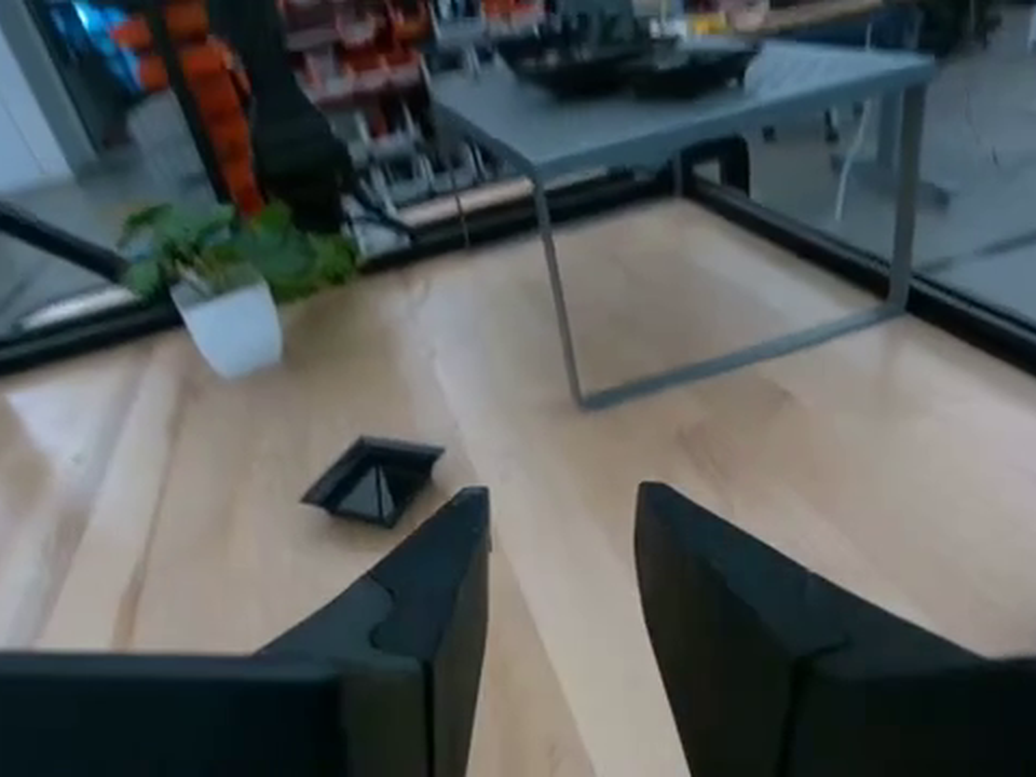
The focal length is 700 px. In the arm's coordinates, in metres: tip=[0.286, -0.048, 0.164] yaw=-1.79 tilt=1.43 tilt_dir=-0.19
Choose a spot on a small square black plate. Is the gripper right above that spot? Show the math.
Small square black plate: pixel (378, 475)
Spot straight below the gripper: below the image
Offset right in the image ≈ -0.104 m
Offset up in the image ≈ 0.234 m
Image right, in the arm's axes = (cos(yaw), sin(yaw)) = (cos(-1.79), sin(-1.79)) = (-0.217, -0.976)
Image up, in the arm's axes = (-sin(yaw), cos(yaw)) = (0.976, -0.217)
Move = offset right × image right + offset up × image up = -0.104 × (-0.217, -0.976) + 0.234 × (0.976, -0.217) = (0.251, 0.051) m
New position = tip + move = (0.286, -0.048) + (0.251, 0.051) = (0.537, 0.003) m
Distance to move = √(0.251² + 0.051²) = 0.256 m
Lined up (within 0.02 m)? 0.256 ≥ 0.02, so no
